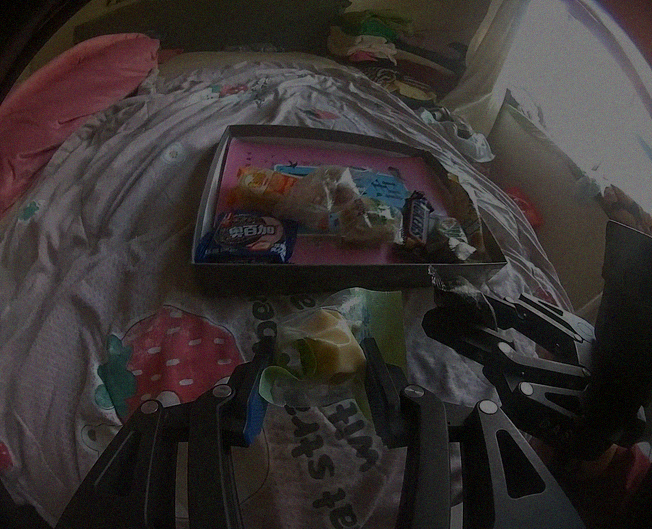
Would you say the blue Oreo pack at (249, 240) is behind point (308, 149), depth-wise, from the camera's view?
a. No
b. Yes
a.

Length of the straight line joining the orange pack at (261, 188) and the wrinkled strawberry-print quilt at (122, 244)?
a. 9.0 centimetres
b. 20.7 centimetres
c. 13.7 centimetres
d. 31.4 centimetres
c.

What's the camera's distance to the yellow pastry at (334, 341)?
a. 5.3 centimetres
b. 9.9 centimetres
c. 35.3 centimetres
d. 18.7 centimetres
b.

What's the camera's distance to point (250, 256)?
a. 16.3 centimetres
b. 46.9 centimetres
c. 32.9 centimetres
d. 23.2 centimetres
a.

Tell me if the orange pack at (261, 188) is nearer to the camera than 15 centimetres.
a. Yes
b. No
b.

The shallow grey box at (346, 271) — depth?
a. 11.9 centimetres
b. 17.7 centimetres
b.

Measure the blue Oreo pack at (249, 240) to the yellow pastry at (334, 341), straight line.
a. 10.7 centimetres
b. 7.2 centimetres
a.

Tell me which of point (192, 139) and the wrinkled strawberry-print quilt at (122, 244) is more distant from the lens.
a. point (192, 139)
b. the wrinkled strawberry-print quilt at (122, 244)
a.

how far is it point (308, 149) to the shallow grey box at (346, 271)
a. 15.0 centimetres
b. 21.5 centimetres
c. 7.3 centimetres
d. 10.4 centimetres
b.

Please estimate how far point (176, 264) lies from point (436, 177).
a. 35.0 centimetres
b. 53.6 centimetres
a.

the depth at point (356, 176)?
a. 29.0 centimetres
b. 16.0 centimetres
a.

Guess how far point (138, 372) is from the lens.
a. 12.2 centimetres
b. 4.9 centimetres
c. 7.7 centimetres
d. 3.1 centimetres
a.

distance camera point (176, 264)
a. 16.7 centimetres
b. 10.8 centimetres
a.

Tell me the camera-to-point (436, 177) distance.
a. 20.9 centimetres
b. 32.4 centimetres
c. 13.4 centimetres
b.

